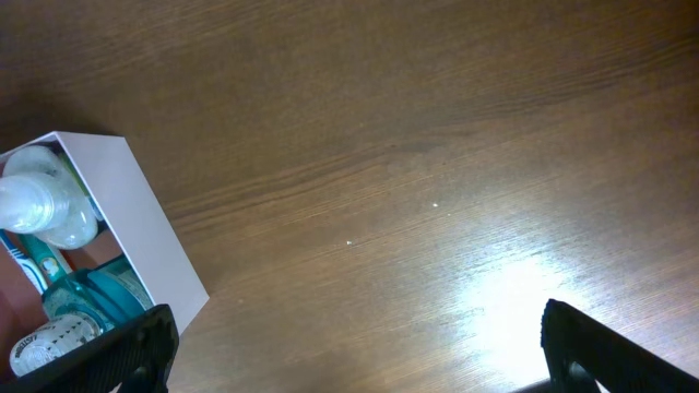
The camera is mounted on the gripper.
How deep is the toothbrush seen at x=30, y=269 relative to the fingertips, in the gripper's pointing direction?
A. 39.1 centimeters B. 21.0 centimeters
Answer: B
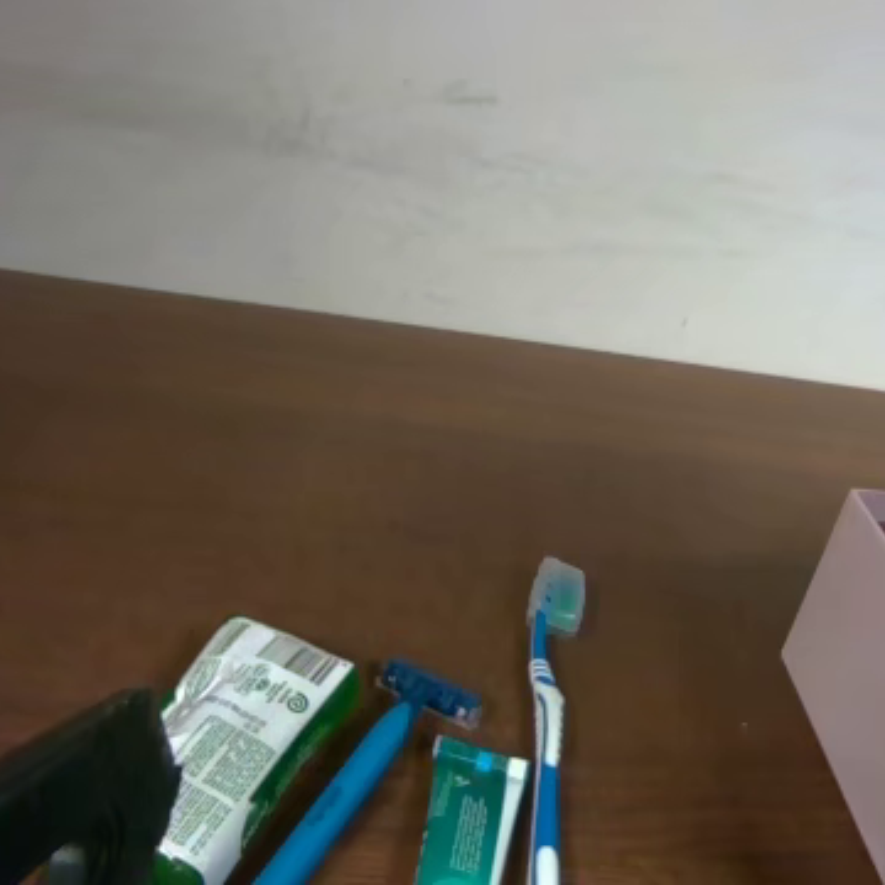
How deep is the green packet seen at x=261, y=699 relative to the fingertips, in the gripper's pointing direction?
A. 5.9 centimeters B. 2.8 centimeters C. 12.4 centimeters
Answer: C
